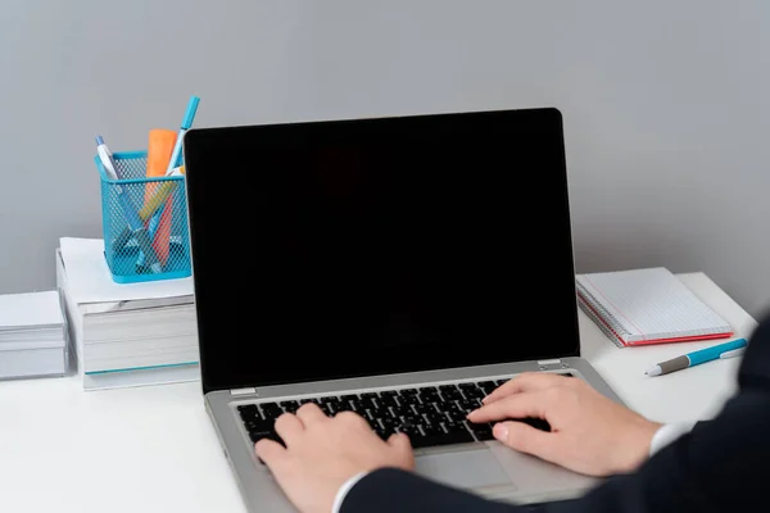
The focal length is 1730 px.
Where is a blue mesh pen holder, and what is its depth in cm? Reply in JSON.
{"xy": [144, 222], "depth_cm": 141.0}
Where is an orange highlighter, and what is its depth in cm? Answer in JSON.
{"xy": [158, 171], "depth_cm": 143.5}
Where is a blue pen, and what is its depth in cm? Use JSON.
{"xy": [175, 158], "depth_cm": 142.3}
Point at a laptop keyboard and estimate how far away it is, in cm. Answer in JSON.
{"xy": [397, 413], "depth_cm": 130.7}
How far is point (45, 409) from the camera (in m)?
1.348
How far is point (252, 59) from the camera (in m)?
1.618
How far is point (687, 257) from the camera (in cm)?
181.5
